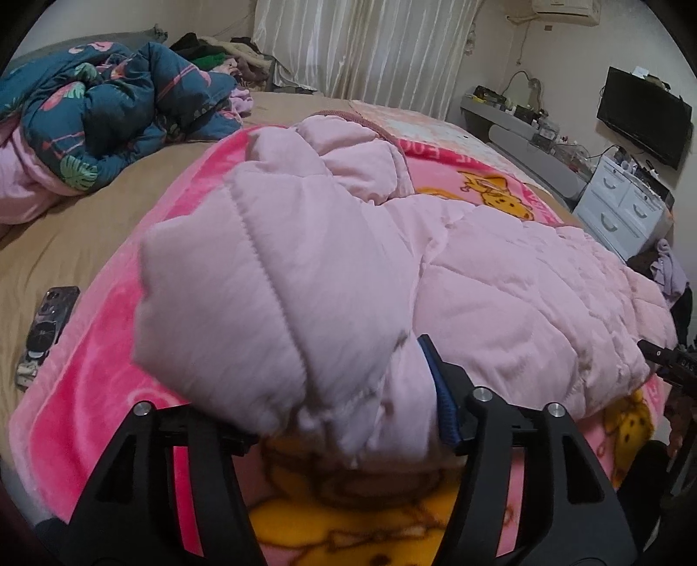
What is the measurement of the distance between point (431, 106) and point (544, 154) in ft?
4.72

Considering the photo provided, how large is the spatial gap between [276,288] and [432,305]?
9.8cm

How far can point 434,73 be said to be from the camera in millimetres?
2092

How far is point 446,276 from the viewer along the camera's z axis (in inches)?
6.12

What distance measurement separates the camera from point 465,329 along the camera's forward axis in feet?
0.42

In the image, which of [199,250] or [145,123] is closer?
[199,250]

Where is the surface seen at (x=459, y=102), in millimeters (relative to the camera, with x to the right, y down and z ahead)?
(1260, -1969, 2353)

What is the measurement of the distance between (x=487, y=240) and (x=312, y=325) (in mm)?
168

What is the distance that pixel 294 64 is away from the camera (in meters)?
1.99

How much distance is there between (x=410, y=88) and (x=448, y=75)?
46.0 cm

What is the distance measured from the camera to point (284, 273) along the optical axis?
0.240 ft

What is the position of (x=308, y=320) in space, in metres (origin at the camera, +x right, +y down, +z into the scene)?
(-0.011, 0.012, 0.072)

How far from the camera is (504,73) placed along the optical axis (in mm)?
2006

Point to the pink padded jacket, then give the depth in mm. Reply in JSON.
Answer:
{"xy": [331, 279], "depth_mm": 80}

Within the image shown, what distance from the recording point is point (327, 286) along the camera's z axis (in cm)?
7.8

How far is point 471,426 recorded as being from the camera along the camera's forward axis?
0.07 m

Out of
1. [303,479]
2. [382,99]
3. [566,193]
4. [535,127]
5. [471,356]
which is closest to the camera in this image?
[471,356]

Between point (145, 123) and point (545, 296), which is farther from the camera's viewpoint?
point (145, 123)
